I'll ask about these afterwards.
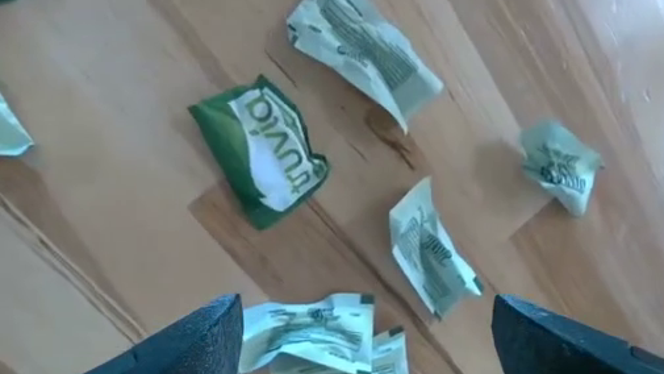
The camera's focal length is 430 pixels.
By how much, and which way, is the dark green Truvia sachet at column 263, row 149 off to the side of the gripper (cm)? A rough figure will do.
Looks like 4 cm left.
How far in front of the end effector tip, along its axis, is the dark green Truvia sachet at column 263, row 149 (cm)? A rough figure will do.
Around 6 cm forward.
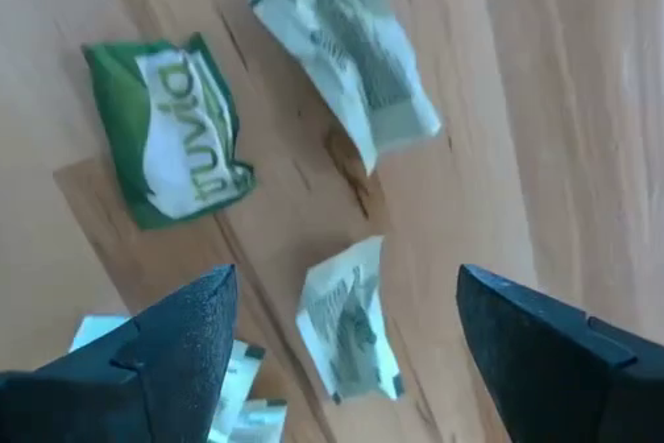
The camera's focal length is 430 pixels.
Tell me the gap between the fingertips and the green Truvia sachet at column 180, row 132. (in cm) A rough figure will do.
About 6 cm straight-line.
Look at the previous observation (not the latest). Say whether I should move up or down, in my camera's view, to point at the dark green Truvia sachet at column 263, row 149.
Up, as the camera sees it.
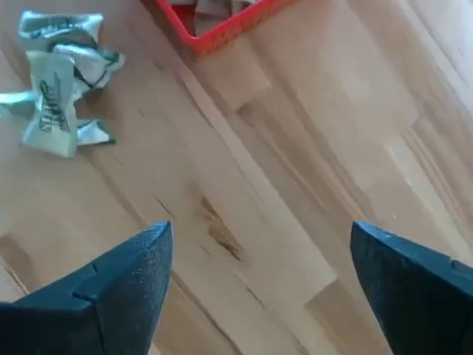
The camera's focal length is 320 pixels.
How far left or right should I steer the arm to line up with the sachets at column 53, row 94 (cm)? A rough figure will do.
Probably 12 cm left.
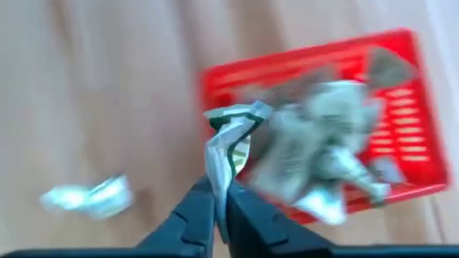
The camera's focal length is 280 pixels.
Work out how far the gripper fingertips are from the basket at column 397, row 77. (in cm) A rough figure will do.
The gap is 18 cm.
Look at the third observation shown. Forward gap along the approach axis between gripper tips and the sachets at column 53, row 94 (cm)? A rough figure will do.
About 10 cm, forward only.
